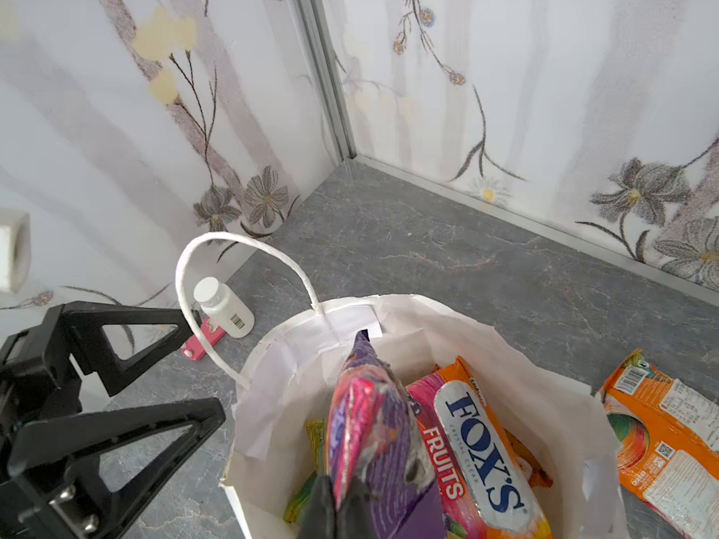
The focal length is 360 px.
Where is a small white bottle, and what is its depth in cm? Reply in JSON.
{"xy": [221, 304], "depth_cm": 51.6}
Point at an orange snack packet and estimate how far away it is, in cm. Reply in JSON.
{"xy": [712, 473], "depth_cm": 33.9}
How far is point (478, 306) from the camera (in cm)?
50.7
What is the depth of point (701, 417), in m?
0.35
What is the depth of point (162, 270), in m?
0.61
